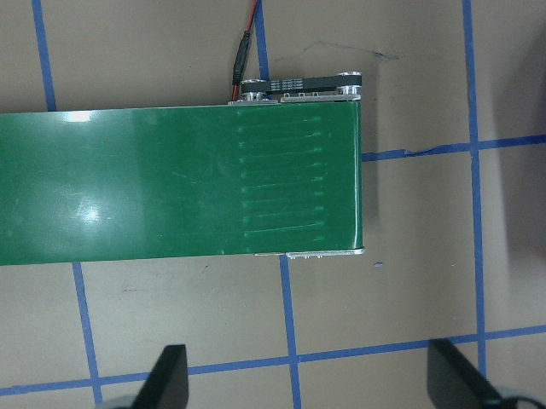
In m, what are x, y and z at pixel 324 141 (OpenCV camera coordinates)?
(0.046, -0.060, 0.389)

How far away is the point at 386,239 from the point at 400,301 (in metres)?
0.081

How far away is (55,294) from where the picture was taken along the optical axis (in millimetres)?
470

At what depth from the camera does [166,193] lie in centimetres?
38.8

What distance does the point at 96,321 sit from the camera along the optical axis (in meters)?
0.476

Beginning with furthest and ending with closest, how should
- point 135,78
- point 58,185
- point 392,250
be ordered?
point 392,250, point 135,78, point 58,185

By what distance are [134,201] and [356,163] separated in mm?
223

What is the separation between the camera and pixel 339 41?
0.449 meters

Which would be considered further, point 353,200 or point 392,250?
point 392,250

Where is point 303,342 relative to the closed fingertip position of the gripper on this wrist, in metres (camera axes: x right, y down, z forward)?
(0.020, 0.114, 0.330)

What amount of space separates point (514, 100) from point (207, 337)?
46.7 centimetres

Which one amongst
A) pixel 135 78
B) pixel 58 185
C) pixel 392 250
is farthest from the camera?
pixel 392 250

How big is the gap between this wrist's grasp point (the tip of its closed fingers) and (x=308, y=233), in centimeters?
23.9

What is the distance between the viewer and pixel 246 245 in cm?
39.5

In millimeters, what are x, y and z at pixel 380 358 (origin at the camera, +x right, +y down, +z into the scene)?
(129, 197, 496)

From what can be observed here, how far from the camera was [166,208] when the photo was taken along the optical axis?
39.0 cm

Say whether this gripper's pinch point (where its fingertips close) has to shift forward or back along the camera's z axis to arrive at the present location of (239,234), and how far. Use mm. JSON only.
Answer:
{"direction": "forward", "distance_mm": 234}

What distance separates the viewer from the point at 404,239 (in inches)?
18.88

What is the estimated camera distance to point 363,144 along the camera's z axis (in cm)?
46.4

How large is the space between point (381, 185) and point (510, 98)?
7.20 inches

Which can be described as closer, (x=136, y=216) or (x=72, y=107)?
(x=136, y=216)

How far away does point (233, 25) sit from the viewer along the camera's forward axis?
0.442 meters

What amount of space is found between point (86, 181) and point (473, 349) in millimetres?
497

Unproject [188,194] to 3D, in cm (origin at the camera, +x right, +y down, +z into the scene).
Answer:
(-8.9, -0.7, 38.9)

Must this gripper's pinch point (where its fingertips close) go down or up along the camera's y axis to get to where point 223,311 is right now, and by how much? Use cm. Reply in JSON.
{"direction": "down", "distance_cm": 7.4}

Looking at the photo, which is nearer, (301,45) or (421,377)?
(301,45)

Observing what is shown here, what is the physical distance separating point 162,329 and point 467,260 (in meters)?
0.384
